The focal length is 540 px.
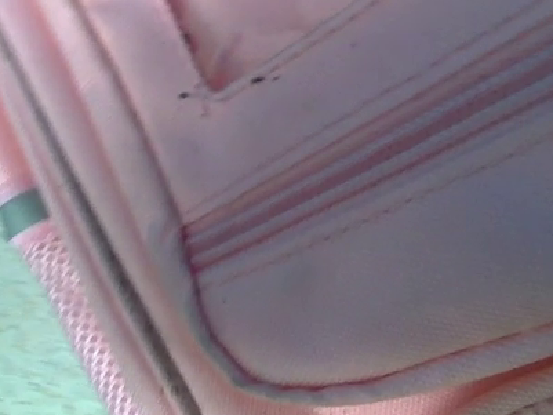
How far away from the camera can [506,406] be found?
81mm

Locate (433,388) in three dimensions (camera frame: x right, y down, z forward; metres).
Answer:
(0.024, 0.027, 0.082)

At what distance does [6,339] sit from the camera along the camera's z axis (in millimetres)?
220

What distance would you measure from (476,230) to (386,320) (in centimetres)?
1.9

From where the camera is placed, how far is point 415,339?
8.2 centimetres

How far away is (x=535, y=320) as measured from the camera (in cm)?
7.6

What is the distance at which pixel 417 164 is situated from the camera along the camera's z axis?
8.6 centimetres

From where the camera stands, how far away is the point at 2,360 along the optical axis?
0.728 ft

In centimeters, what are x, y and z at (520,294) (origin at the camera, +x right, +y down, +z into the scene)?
(3.4, 1.2, 7.7)

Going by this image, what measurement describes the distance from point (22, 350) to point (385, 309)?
0.185 m

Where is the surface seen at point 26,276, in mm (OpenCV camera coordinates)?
(-103, 28, 213)

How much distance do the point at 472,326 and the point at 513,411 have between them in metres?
0.016

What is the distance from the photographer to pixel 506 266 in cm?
7.8

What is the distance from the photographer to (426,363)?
0.269ft

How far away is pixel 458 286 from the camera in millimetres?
80
